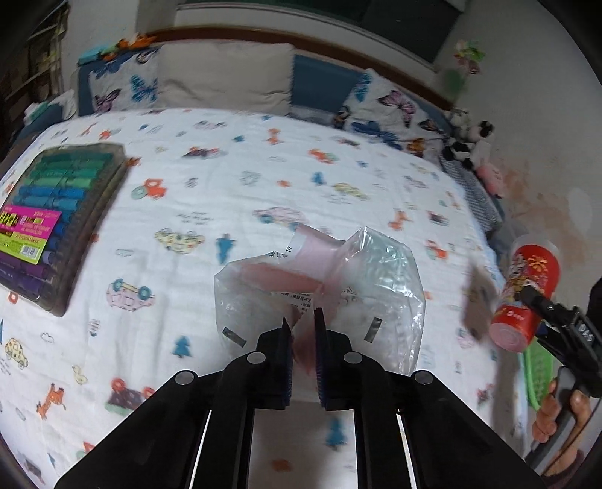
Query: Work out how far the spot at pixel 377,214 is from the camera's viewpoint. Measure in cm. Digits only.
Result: 28.9
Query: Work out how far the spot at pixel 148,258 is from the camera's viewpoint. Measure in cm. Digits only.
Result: 17.9
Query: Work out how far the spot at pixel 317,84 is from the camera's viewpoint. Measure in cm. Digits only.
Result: 85.4
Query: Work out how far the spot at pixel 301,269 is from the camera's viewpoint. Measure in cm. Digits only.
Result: 13.4
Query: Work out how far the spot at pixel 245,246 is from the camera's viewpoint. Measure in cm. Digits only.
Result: 21.1
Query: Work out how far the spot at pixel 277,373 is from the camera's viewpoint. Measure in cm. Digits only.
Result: 6.9
